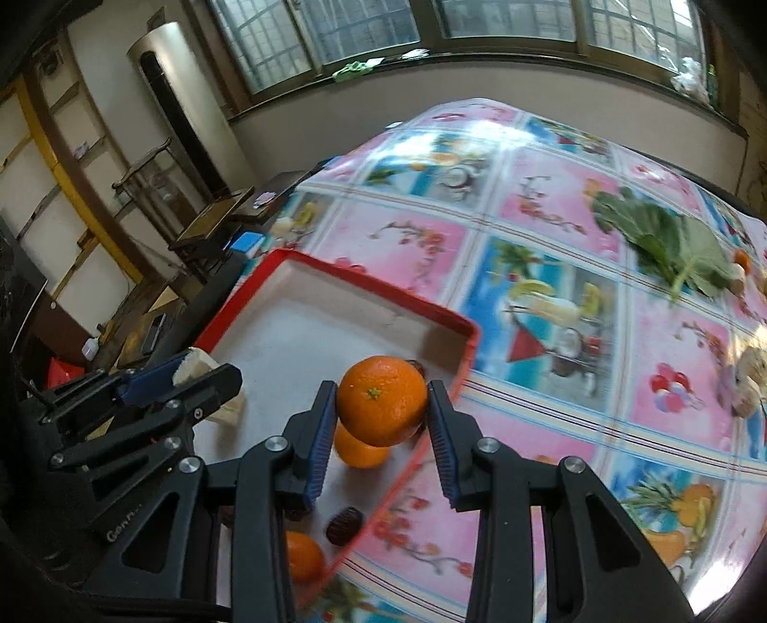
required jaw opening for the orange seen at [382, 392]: 3.2 cm
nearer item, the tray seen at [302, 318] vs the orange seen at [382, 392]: the orange
